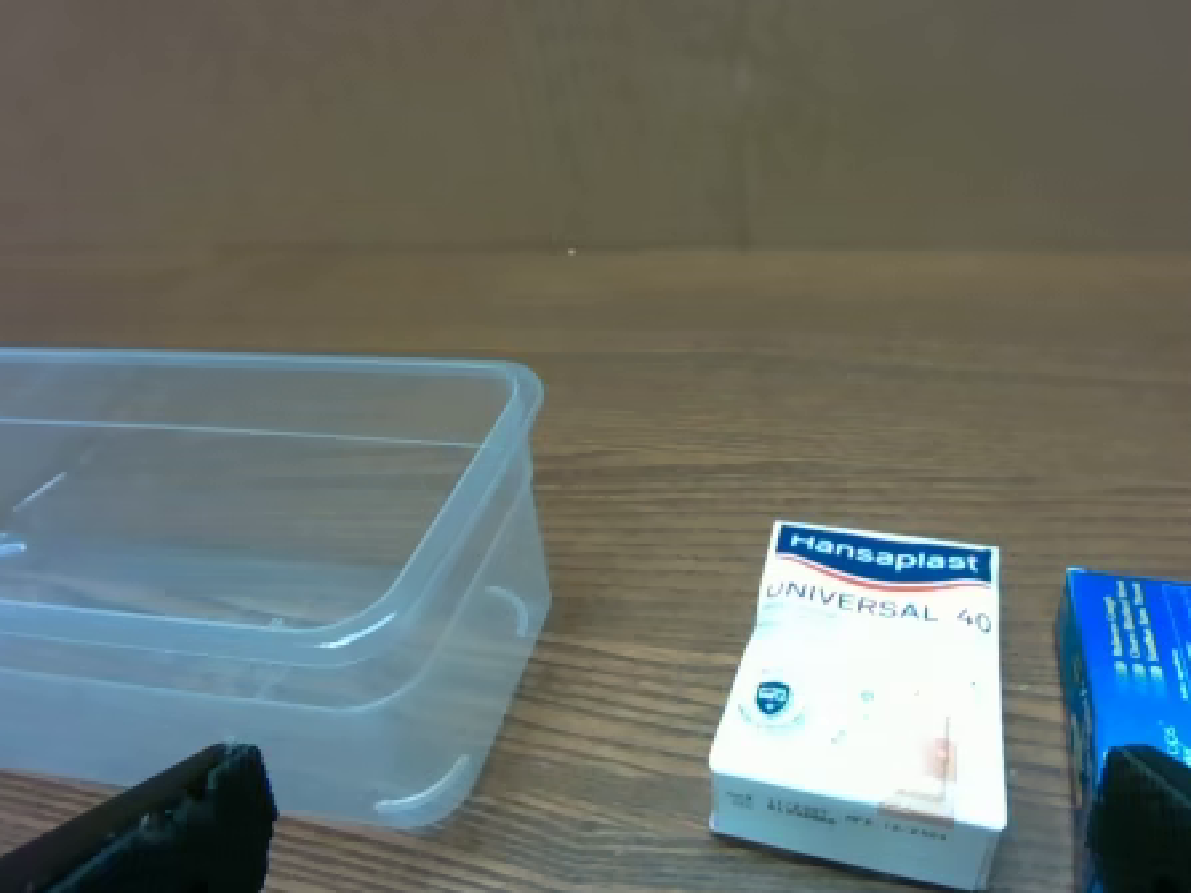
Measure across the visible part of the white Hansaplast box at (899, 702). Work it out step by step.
Real size ≈ 7.5 cm
Edge pixels: (738, 670), (999, 723)
Size in the image = √((999 - 738)² + (723 - 670)²) = 266 px
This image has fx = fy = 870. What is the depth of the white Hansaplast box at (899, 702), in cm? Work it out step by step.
Distance from the camera = focal length × real size / size in the image = 870 × 7.5 / 266 = 24.5 cm
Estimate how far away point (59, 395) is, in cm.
34.1
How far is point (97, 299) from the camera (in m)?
0.637
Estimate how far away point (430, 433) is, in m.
0.309
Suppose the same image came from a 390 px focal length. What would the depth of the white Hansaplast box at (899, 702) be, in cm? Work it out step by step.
Distance from the camera = focal length × real size / size in the image = 390 × 7.5 / 266 = 11.0 cm
